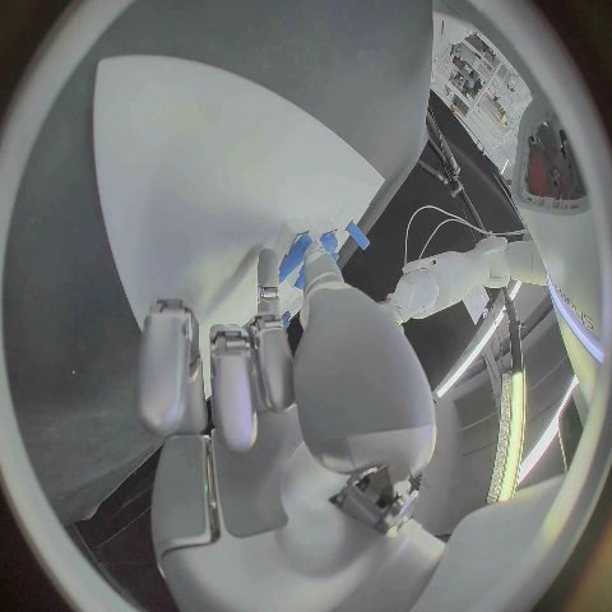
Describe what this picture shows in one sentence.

A wide-angle view from a robot's wrist shows a grey and silver robotic hand by small blue objects at a pale surface, with a white robot arm and a cluttered room behind.

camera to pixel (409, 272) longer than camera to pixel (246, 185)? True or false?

True

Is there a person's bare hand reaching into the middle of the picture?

No, there is no bare human hand in the middle of the picture.

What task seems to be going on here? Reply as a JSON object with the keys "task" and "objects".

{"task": "a robotic hand seems to be reaching for or handling small objects at a pale surface", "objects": ["small blue objects", "pale surface"]}

